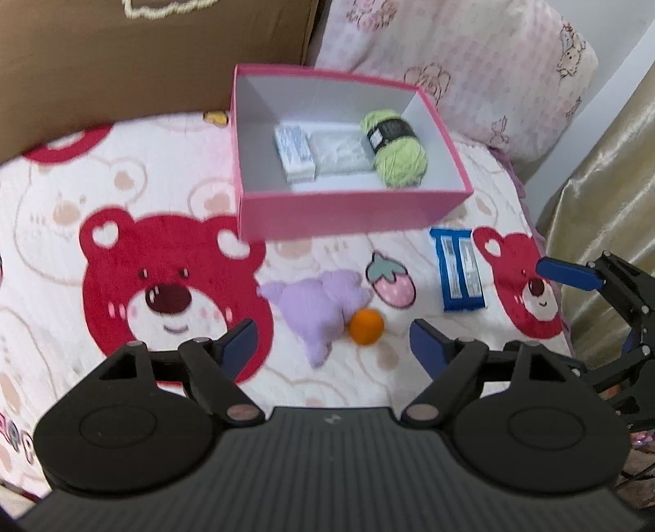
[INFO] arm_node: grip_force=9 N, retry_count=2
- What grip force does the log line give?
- The log line gives a grip force of 9 N.
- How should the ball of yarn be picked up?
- Grip it gently around its middle, where the paper band is, so that the strands don't snag or come loose.
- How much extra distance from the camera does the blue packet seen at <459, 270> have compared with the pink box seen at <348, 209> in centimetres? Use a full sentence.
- Behind the pink box seen at <348, 209>, at a greater camera distance, sits the blue packet seen at <459, 270>, by 9.1 centimetres.
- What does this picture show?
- A black gripper is over a bed cover printed with bears, where a few small items lie in front of an open box that already holds some things.
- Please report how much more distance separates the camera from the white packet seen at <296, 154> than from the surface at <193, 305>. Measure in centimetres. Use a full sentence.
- The white packet seen at <296, 154> is farther from the camera than the surface at <193, 305> by 9.2 centimetres.
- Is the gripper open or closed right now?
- The gripper is open, with its two fingertips spread apart.
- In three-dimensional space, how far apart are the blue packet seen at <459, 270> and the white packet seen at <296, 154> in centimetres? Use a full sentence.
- Measured in 3D, the distance from the blue packet seen at <459, 270> to the white packet seen at <296, 154> is 28.9 centimetres.
